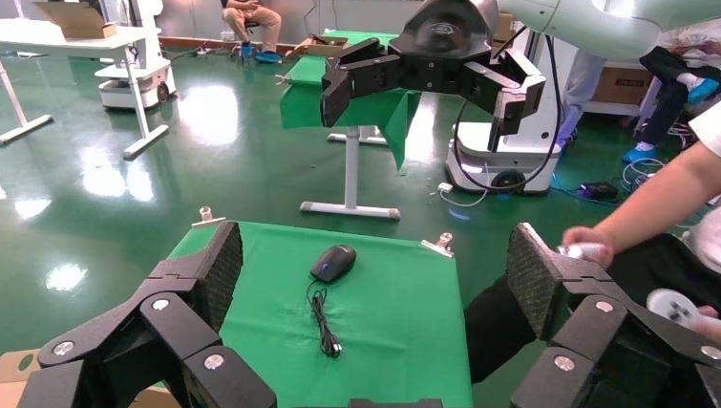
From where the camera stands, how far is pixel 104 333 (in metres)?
0.093

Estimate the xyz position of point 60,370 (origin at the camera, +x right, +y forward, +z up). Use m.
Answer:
(-0.061, 0.081, -0.034)

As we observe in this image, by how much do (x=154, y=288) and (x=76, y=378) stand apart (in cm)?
3.4

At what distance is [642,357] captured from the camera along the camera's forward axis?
0.327 feet

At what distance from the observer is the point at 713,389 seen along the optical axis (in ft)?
0.277

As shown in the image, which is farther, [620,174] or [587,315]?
[620,174]

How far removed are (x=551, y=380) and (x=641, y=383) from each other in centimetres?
3.7

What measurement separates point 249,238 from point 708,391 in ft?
2.999

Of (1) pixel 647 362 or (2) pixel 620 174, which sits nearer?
(1) pixel 647 362

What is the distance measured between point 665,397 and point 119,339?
0.424ft

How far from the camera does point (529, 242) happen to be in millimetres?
142

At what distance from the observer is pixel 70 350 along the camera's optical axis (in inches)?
3.44

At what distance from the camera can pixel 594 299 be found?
10.7cm

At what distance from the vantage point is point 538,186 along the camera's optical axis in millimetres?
2246

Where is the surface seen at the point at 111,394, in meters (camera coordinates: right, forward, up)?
(-0.059, 0.096, -0.045)

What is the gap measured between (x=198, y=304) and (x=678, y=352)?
118mm

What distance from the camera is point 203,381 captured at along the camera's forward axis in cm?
7.9

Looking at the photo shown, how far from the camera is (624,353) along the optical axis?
102mm

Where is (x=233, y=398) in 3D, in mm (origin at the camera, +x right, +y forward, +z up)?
(-24, 76, -37)

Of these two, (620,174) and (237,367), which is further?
(620,174)
